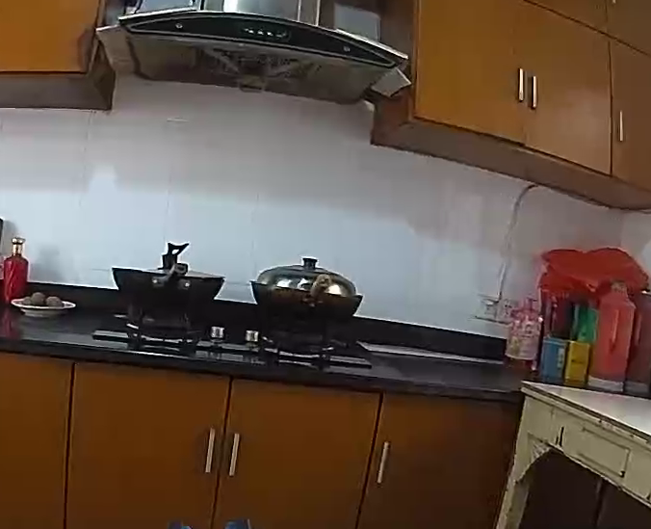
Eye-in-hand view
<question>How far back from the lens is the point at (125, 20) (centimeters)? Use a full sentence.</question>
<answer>The distance from the camera to the point at (125, 20) is 143.0 cm.</answer>
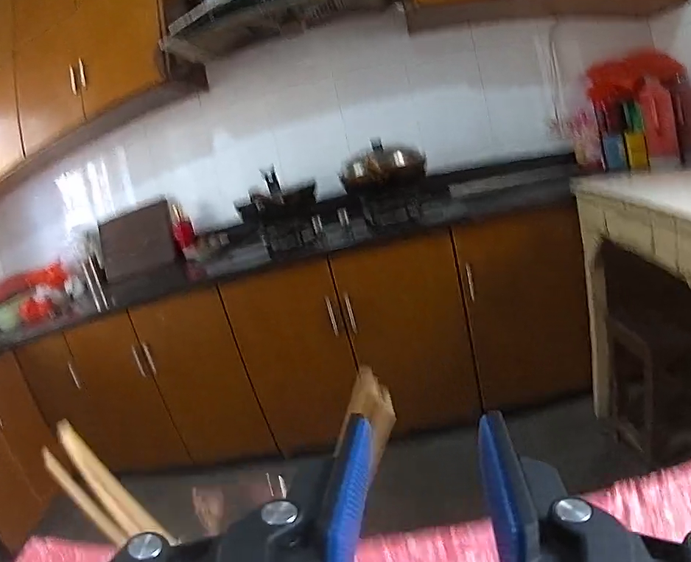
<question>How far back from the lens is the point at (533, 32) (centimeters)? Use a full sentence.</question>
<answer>The distance from the camera to the point at (533, 32) is 160.5 cm.</answer>
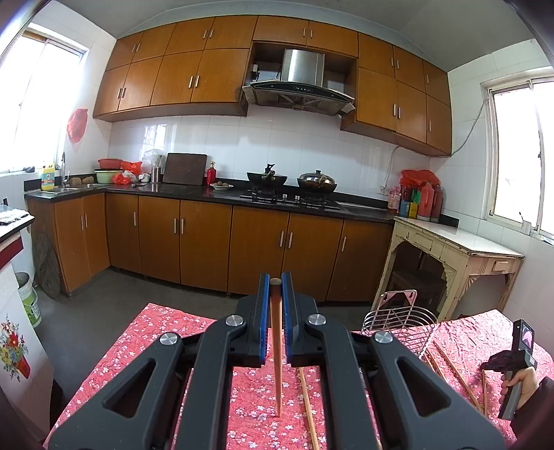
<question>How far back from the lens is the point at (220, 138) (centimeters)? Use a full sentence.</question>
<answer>The distance from the camera to the point at (220, 138) is 181.6 cm.</answer>
